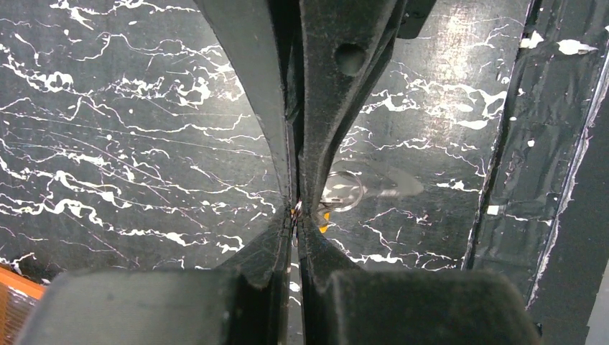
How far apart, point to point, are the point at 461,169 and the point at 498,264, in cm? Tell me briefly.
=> Approximately 11.2 centimetres.
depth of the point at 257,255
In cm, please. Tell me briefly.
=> 8.6 centimetres from the camera.
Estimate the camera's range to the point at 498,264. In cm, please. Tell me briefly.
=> The point at 498,264 sits about 33.0 centimetres away.
